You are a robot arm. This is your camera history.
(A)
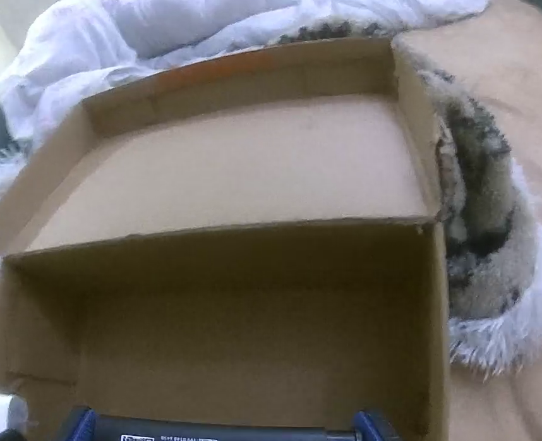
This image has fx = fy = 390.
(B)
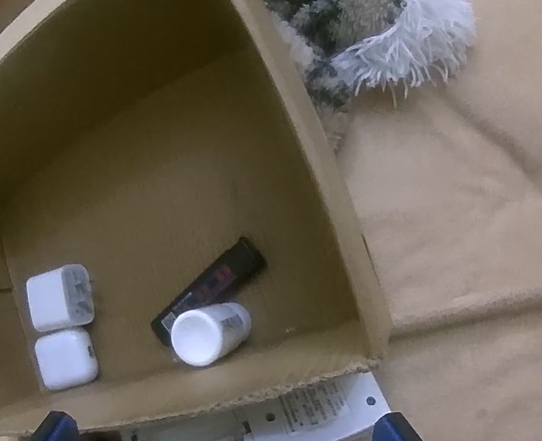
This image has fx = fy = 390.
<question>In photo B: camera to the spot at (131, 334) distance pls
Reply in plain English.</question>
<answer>The camera is 228 millimeters from the spot at (131, 334).</answer>
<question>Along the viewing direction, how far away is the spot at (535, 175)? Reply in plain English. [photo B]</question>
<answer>That's 172 millimeters.</answer>
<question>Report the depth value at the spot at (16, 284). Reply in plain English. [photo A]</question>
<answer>That's 239 millimeters.</answer>
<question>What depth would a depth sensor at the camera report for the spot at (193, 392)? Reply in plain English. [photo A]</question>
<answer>Looks like 258 millimeters.</answer>
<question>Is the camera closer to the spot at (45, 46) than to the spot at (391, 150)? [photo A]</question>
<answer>No.</answer>
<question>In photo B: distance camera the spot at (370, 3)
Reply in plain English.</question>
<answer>Roughly 212 millimeters.</answer>
